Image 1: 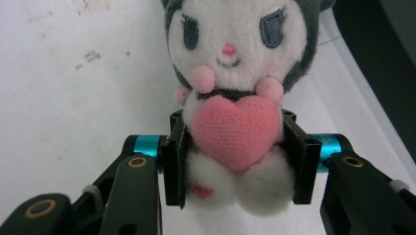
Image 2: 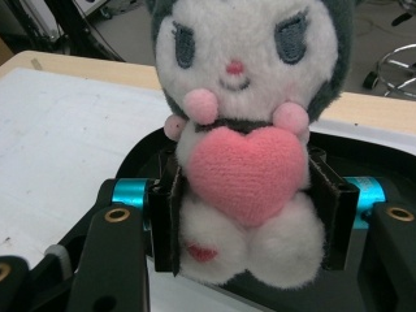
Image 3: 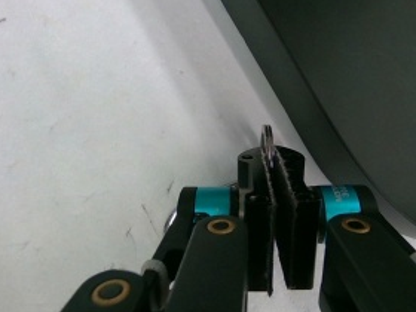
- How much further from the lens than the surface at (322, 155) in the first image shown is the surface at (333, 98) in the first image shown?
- 4.9 cm
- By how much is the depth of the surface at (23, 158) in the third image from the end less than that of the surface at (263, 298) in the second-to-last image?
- 8.9 cm
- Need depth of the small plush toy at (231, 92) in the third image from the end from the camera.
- 7.6 cm
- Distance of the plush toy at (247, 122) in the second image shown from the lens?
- 8.0 cm
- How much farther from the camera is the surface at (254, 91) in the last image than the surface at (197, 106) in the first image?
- 4.8 cm
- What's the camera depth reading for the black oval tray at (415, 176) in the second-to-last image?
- 23.6 cm
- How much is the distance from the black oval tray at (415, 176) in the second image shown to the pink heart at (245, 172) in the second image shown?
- 23.3 cm
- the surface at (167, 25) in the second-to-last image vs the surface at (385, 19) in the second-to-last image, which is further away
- the surface at (385, 19) in the second-to-last image
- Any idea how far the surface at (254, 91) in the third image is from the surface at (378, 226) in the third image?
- 7.3 cm
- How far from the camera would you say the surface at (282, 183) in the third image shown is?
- 8.4 cm
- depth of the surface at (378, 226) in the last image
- 6.7 cm
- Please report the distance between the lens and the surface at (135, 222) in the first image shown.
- 4.7 cm
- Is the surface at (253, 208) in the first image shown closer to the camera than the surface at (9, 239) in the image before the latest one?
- yep
